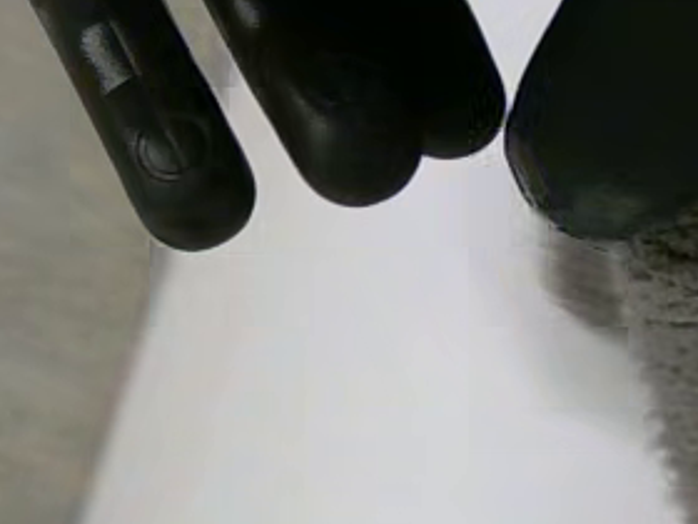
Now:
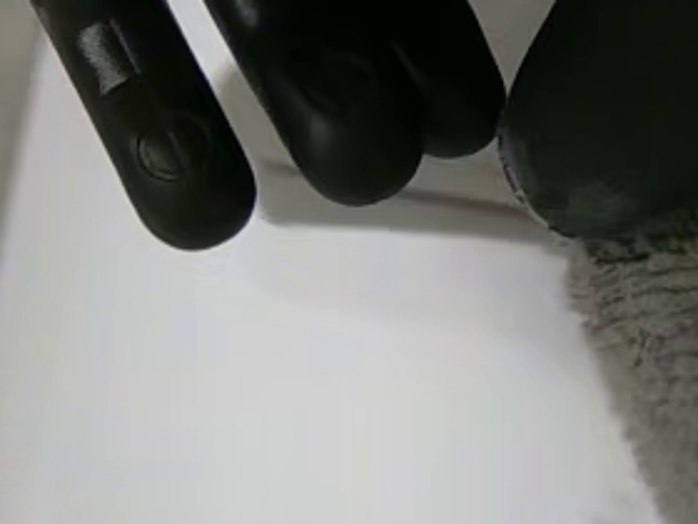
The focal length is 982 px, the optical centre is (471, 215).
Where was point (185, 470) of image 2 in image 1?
out of view
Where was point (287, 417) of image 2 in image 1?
out of view
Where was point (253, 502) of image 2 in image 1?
out of view
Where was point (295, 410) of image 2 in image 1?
out of view
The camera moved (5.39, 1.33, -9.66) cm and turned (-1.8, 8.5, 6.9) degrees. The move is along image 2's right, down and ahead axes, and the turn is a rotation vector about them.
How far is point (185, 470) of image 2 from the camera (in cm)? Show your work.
Same point in image 1: out of view, so can't triangulate
Estimated depth ≈ 44.0 cm
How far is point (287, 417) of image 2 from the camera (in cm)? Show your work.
Same point in image 1: out of view, so can't triangulate
Estimated depth ≈ 38.0 cm
